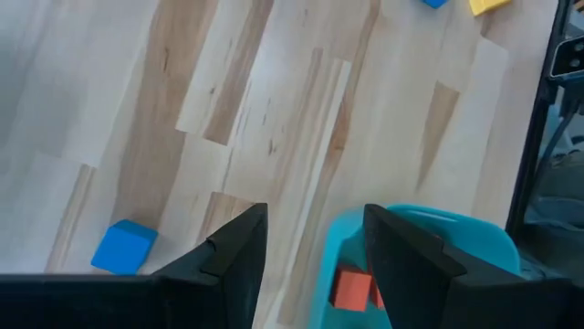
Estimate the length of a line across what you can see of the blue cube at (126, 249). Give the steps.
True size ~ 3.2 cm
Edges: (102, 238), (145, 258)
Apparent size = sqrt((145 - 102)**2 + (258 - 238)**2) = 47 px
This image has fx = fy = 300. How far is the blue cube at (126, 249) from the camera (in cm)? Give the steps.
Distance = focal length * true size / apparent size = 300 * 3.2 / 47 = 20.4 cm
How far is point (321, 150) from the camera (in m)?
0.277
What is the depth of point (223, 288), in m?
0.057
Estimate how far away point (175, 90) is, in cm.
24.5
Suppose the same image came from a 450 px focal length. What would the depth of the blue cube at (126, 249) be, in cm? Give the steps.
Distance = focal length * true size / apparent size = 450 * 3.2 / 47 = 30.6 cm
